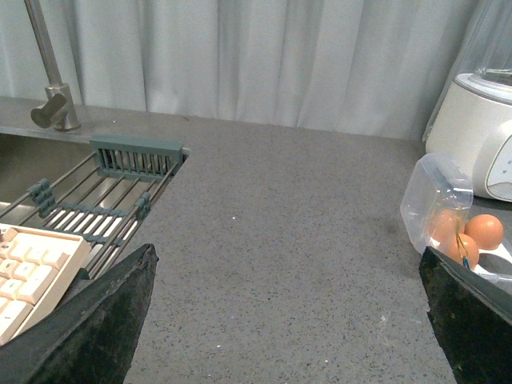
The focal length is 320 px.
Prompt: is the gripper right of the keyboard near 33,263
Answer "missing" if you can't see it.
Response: yes

